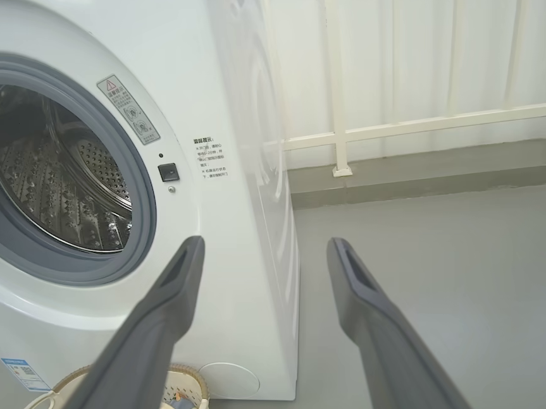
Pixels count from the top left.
Who's closer to the camera, the spot at pixel <0, 397> or the spot at pixel <341, 225>?
A: the spot at pixel <0, 397>
B: the spot at pixel <341, 225>
A
Tell me the distance from the viewpoint to the spot at pixel <202, 379>.
A: 294 millimetres
B: 752 millimetres
C: 1202 millimetres
D: 471 millimetres
D
What distance is the spot at pixel <100, 197> from the camera at?
A: 695 millimetres
B: 1523 millimetres
A
Please tell me the depth of the spot at pixel <209, 83> as seen from the camera.
A: 206 millimetres
B: 293 millimetres
B
What distance is the spot at pixel <431, 300> from the camera at?
A: 713 millimetres
B: 1466 millimetres
A
